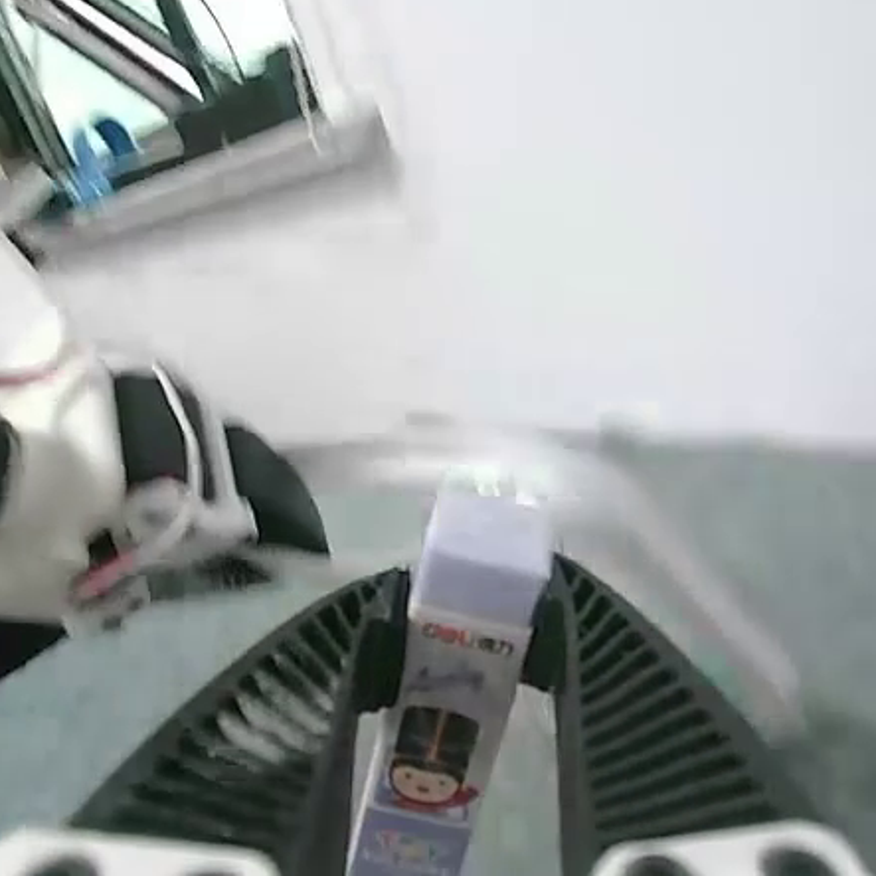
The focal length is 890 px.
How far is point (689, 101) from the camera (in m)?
0.51
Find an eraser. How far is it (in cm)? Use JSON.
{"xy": [455, 691], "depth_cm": 12.6}
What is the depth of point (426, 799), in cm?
13.4
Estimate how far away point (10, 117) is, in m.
1.23
